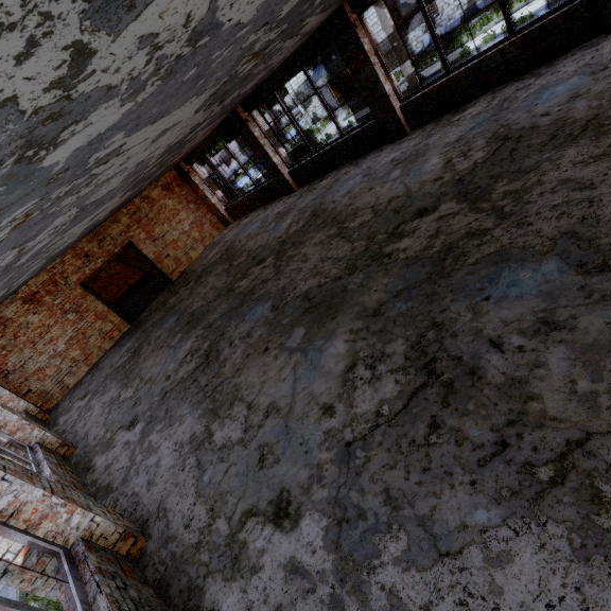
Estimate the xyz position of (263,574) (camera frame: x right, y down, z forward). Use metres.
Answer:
(-0.33, 2.15, 2.78)

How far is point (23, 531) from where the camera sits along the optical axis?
10.4 feet

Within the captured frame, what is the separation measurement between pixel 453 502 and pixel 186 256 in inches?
550

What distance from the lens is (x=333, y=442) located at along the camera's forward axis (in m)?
3.26

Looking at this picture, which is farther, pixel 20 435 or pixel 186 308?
pixel 186 308

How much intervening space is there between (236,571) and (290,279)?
4.66 m

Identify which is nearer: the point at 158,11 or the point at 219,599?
the point at 158,11

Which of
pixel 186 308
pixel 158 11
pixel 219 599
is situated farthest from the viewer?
pixel 186 308

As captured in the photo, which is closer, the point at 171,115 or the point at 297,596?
the point at 297,596

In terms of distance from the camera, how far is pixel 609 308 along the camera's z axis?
2.55 metres

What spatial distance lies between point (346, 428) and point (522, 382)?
1.56m

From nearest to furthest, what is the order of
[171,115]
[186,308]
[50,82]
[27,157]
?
1. [50,82]
2. [27,157]
3. [171,115]
4. [186,308]

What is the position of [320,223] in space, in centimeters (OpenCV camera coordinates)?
(36, -194, 795)

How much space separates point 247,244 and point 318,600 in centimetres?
947

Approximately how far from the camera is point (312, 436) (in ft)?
11.4

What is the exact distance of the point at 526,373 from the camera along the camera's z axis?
2.59 metres

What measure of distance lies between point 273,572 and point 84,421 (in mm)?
7390

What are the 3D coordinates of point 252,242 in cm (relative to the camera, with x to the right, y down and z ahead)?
(-163, -198, 1056)

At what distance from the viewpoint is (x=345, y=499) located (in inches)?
110

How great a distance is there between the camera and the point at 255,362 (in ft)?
17.2

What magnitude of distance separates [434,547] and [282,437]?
6.15 feet

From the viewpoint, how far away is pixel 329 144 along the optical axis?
33.9ft

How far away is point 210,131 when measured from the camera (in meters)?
11.5
